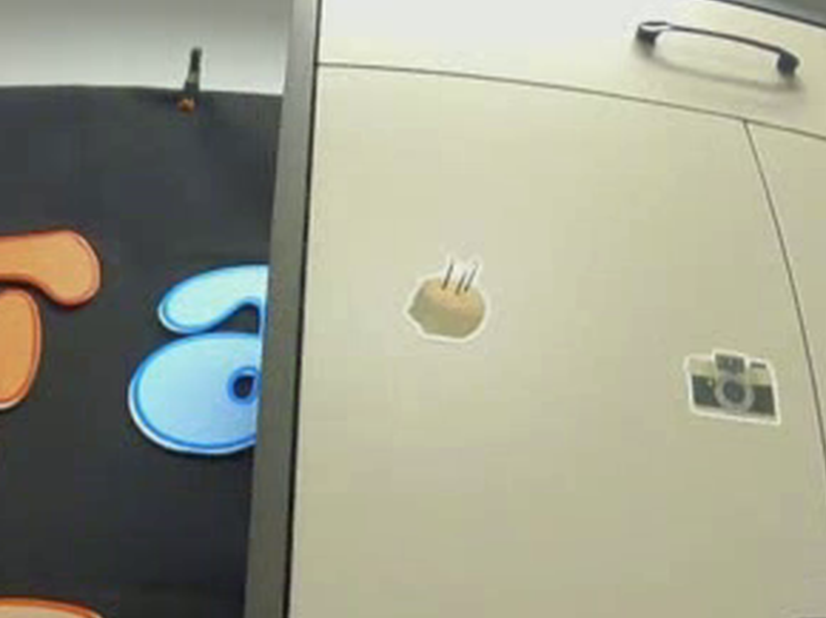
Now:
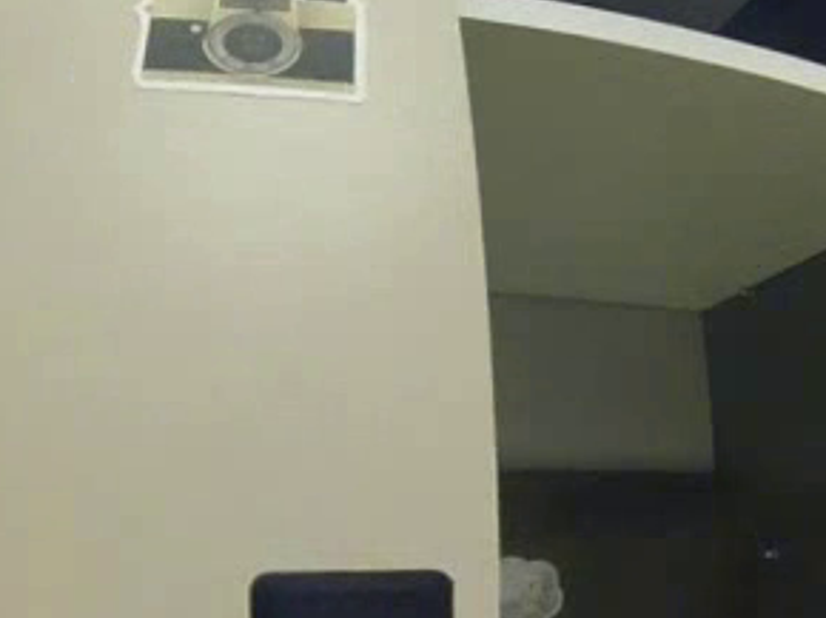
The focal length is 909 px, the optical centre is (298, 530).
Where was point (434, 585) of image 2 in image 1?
out of view
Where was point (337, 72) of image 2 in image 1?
[768, 410]
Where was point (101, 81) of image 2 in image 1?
[681, 408]
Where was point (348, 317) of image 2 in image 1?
[787, 525]
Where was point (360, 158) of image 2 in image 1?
[783, 464]
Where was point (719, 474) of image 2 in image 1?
out of view
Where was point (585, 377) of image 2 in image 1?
hidden
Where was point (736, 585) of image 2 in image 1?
out of view
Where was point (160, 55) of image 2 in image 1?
[702, 396]
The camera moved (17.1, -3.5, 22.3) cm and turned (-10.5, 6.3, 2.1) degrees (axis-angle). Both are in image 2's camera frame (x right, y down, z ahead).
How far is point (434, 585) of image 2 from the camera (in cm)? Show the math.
In image 1: out of view, so can't triangulate
Depth by eye ≈ 12.8 cm
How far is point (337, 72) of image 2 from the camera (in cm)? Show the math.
In image 1: (768, 410)
Lens distortion: too large to triangulate
Depth by eye ≈ 17.3 cm
